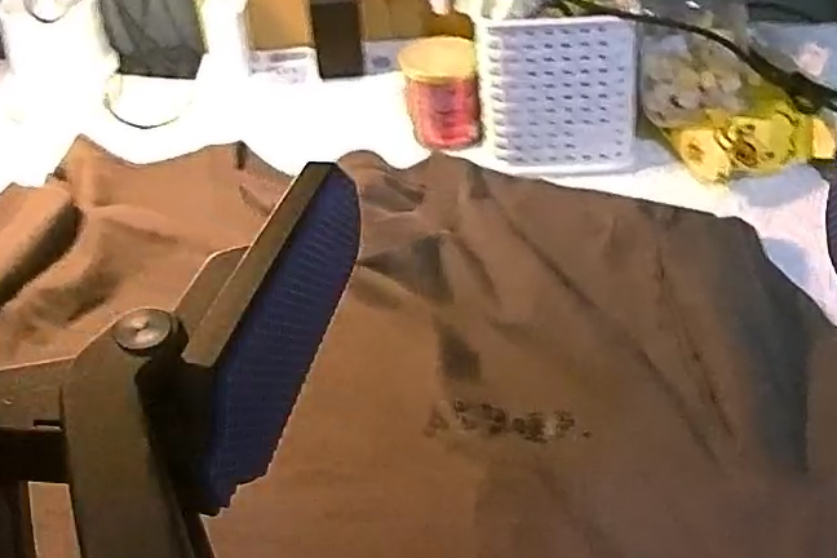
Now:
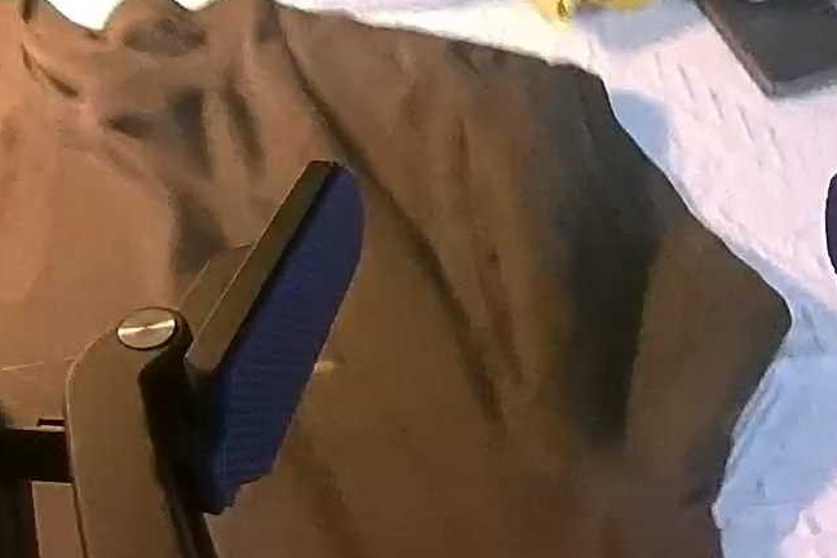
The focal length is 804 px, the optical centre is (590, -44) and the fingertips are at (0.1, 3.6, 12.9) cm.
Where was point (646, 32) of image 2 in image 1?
[783, 193]
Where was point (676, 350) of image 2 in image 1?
out of view
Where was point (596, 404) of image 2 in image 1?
[787, 452]
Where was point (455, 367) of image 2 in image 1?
[682, 432]
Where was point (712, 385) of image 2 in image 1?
out of view
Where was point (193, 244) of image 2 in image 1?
[453, 356]
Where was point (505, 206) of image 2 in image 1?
[706, 322]
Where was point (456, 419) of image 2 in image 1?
[686, 467]
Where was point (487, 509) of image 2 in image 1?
[716, 528]
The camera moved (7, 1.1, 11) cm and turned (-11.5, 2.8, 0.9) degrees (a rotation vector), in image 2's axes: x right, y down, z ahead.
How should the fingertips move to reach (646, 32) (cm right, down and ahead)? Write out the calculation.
In image 1: (783, 193)
Lens distortion: too large to triangulate
Depth by eye ≈ 39.1 cm
Right of the camera = (x − centre x) × depth / focal length = (646 − 590) × 39.1 / 804 = 2.7 cm
Down from the camera = (y − centre y) × depth / focal length = (32 − (-44)) × 39.1 / 804 = 3.7 cm
Offset = (right, down, depth) − fingertips = (2.7, 3.7, 39.1) − (0.1, 3.6, 12.9) = (2.6, 0.1, 26.2) cm
Between the fingers? no
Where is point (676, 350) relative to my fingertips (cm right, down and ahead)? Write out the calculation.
In image 1: out of view, so can't triangulate
Depth by eye ≈ 23.5 cm
Right of the camera ≈ 2.7 cm
Down from the camera ≈ 12.7 cm
Offset = (right, down, depth) − fingertips = (2.7, 12.7, 23.5) − (0.1, 3.6, 12.9) = (2.6, 9.1, 10.6) cm
Between the fingers? no
